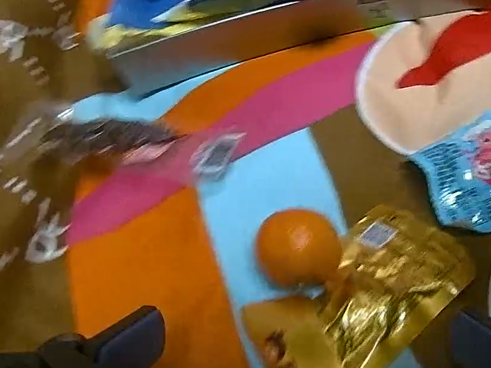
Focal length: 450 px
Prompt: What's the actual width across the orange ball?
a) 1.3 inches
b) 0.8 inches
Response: a)

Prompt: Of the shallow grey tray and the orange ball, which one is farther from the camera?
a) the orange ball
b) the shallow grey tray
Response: b)

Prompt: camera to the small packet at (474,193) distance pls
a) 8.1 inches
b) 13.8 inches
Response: a)

